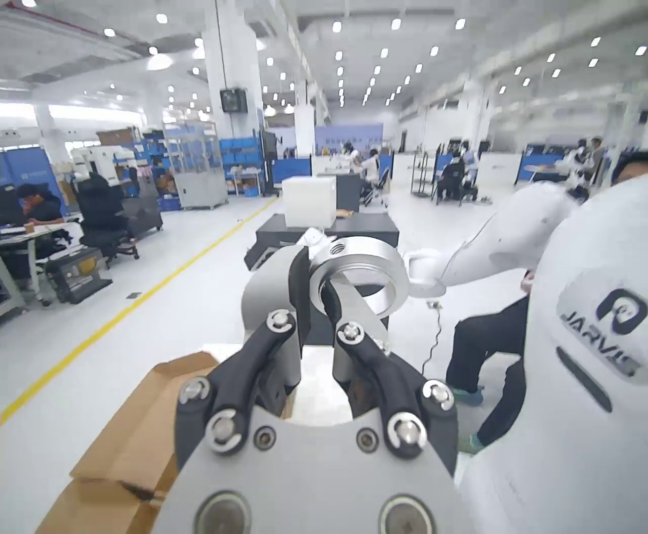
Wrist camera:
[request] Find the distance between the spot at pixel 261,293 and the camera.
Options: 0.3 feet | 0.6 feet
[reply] 0.3 feet
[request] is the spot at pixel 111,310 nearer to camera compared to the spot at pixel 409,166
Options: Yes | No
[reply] Yes
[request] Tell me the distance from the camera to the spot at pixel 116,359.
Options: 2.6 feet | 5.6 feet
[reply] 5.6 feet
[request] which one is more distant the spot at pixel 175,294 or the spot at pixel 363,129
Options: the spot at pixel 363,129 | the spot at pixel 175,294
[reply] the spot at pixel 363,129
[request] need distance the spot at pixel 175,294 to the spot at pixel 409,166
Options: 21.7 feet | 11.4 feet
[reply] 21.7 feet
